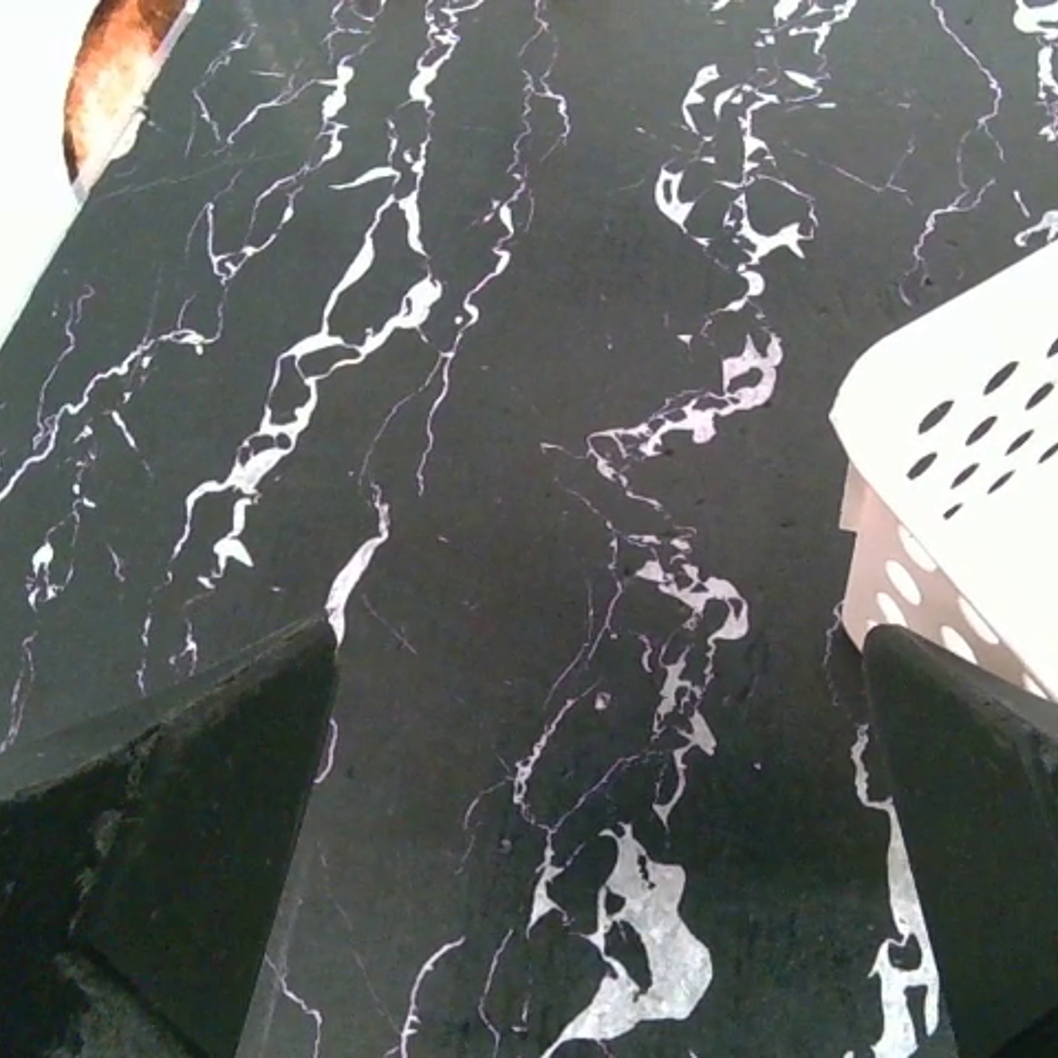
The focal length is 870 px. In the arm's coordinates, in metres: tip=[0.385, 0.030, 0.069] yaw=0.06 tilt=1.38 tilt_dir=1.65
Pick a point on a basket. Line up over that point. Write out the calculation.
Basket: pixel (1003, 395)
Where the gripper would land: (623, 741)
Offset right in the image: about 0.076 m
Offset up in the image: about 0.045 m
Image right, in the arm's axes = (cos(yaw), sin(yaw)) = (cos(0.06), sin(0.06)) = (0.998, 0.060)
Image up, in the arm's axes = (-sin(yaw), cos(yaw)) = (-0.060, 0.998)
Move = offset right * image right + offset up * image up = 0.076 * (0.998, 0.060) + 0.045 * (-0.060, 0.998) = (0.073, 0.049) m
Goal = tip + move = (0.385, 0.030) + (0.073, 0.049) = (0.458, 0.079) m
Distance to move = sqrt(0.073^2 + 0.049^2) = 0.088 m
Lined up to begin with (within 0.02 m)? 0.088 >= 0.02, so no
